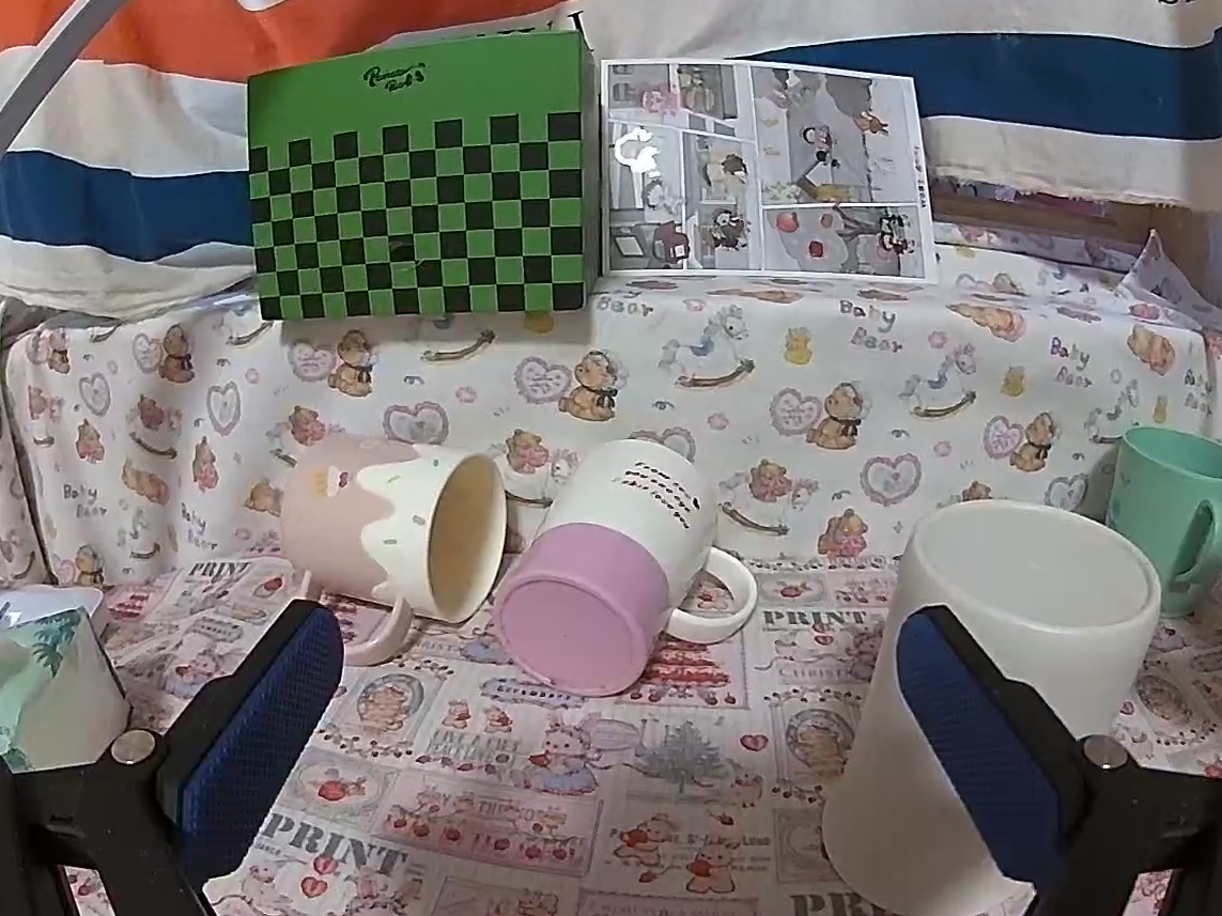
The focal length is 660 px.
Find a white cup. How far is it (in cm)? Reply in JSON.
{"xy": [1060, 602], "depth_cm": 12.5}
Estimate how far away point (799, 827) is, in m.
0.183
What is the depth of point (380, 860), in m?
0.166
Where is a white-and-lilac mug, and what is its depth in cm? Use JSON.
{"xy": [608, 569], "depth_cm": 24.1}
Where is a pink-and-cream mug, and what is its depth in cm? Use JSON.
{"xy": [395, 525], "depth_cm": 26.7}
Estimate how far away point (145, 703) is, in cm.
21.5
